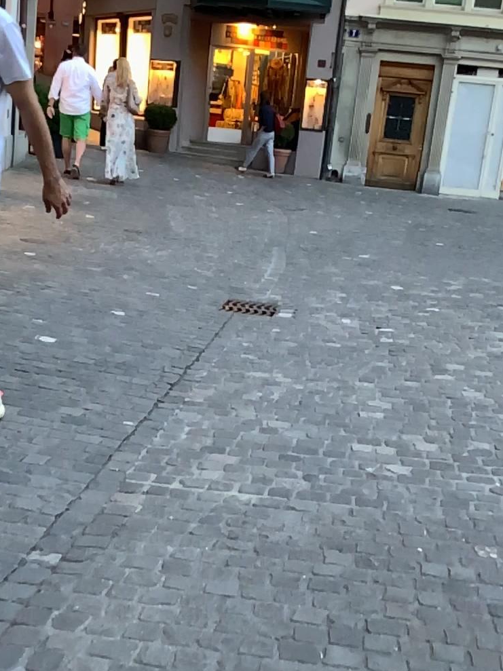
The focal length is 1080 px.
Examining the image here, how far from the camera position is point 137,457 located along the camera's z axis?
3.86 m

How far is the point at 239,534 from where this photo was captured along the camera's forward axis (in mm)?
3243

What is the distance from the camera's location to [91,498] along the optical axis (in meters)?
3.42

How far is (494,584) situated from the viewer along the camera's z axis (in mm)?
3016

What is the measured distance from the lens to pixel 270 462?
3925 millimetres

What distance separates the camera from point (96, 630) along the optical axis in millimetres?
2557

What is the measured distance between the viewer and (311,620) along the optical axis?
8.88 ft

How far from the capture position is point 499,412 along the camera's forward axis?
4.83 metres
